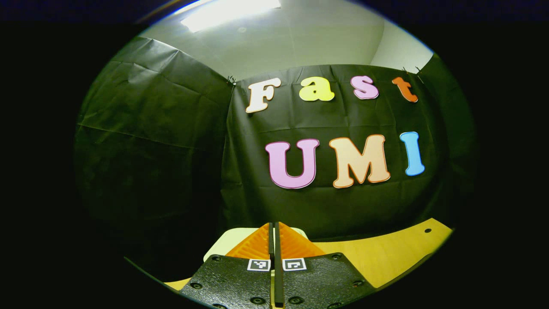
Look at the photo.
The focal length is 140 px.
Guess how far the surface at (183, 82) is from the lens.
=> 52.8 cm.
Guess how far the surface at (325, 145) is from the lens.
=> 68.3 cm.
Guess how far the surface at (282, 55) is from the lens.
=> 149.6 cm.
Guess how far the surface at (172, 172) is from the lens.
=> 50.1 cm.
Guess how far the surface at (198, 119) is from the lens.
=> 66.5 cm.
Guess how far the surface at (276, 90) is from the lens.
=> 83.6 cm.
